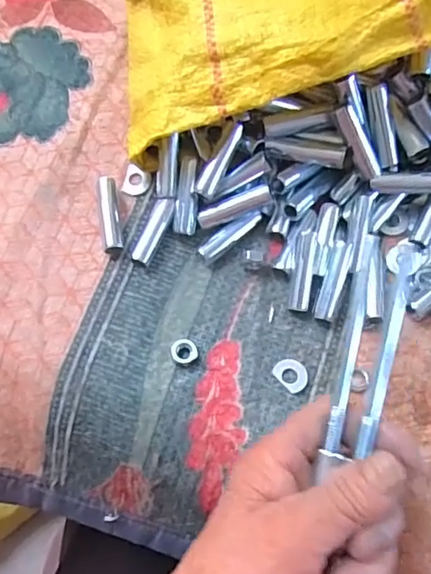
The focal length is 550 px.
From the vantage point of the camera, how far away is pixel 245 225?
306 millimetres

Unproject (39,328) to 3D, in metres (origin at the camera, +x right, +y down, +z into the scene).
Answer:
(-0.092, 0.022, 0.284)

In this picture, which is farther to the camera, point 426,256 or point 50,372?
point 426,256

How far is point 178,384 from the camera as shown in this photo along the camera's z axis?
0.280 m

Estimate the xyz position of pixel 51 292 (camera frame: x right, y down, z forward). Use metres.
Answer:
(-0.088, 0.003, 0.290)

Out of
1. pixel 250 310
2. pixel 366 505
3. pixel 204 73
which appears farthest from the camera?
pixel 250 310

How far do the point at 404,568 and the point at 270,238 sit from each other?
0.186 meters

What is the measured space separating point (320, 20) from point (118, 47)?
138 millimetres

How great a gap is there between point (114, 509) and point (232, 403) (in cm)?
10.0

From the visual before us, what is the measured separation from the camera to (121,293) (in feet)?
0.967

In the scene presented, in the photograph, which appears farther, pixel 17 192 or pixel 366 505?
pixel 17 192

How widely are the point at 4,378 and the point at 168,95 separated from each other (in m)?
0.168

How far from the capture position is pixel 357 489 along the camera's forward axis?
0.701ft

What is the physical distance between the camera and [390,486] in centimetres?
21.4

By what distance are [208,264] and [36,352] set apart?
10.4cm

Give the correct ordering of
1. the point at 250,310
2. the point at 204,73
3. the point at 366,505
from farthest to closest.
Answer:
the point at 250,310, the point at 204,73, the point at 366,505

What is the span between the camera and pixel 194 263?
30.6cm

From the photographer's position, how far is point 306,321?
0.978 feet

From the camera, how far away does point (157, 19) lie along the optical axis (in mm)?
304

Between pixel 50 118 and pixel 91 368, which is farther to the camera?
pixel 50 118

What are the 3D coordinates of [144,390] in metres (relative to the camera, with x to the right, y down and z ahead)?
(-0.037, 0.054, 0.280)

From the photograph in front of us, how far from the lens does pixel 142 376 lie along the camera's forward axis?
281 mm

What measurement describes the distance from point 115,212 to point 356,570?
20.9 centimetres
